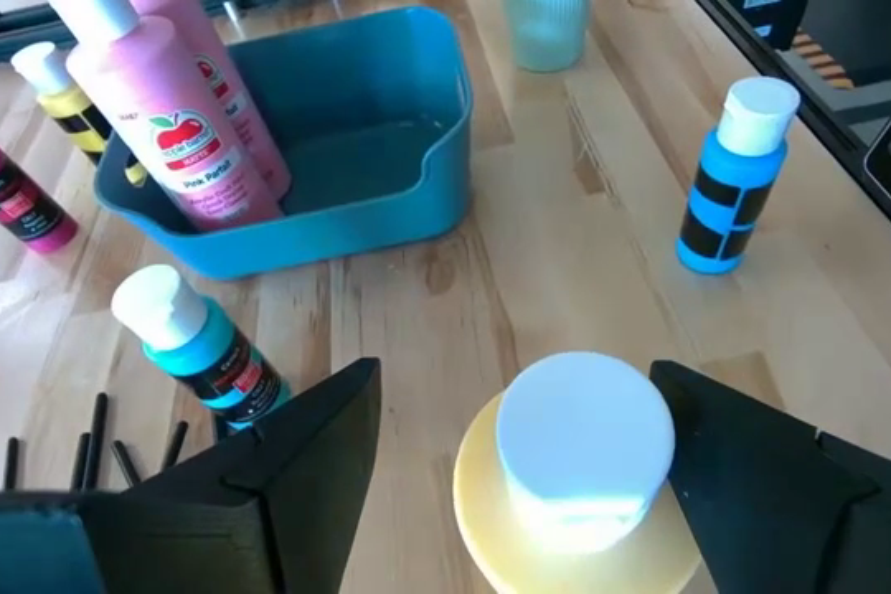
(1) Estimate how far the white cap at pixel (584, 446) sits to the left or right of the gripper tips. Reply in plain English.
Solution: About 0.007 metres right, I think.
